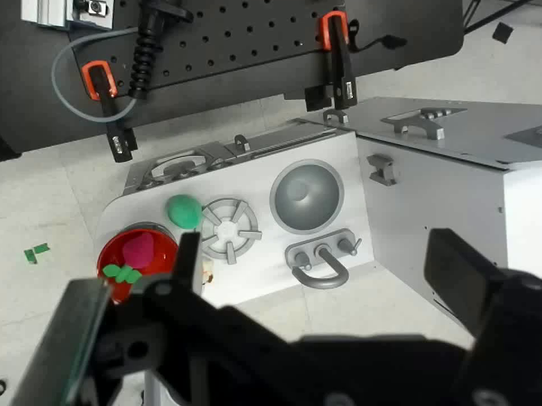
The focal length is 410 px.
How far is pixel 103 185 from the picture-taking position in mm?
1201

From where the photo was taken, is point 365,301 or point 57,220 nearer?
point 57,220

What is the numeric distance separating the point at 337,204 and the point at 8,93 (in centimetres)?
61.8

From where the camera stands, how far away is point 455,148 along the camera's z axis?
0.61 m

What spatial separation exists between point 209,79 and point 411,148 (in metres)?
0.34

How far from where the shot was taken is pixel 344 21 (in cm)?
61.4

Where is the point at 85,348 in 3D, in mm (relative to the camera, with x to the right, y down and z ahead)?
(-40, 32, 88)

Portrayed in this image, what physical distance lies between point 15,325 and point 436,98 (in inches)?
60.11

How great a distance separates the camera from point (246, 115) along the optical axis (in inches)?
49.03

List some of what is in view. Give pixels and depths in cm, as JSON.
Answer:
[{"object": "bowl", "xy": [166, 252], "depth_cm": 79.3}, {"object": "black table", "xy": [219, 34], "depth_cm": 58.4}, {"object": "plushy", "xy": [139, 251], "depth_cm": 77.7}]

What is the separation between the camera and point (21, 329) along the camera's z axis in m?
1.25

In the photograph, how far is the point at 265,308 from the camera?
4.511ft

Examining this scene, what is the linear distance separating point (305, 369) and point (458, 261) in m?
0.09

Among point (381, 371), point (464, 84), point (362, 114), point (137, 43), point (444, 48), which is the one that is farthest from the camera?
point (464, 84)

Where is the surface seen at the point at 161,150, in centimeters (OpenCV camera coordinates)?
(-32.7, -15.5, 121.2)

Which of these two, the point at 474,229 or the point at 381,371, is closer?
the point at 381,371

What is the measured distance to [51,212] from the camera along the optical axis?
3.884ft

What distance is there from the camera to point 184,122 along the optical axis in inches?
47.45
